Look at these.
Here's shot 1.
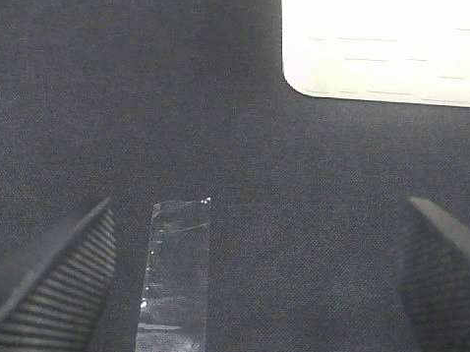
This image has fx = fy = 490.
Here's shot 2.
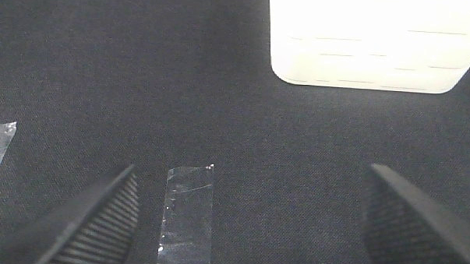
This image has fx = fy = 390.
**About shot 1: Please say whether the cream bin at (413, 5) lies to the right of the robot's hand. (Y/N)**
Y

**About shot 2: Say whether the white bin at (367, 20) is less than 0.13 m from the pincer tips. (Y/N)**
N

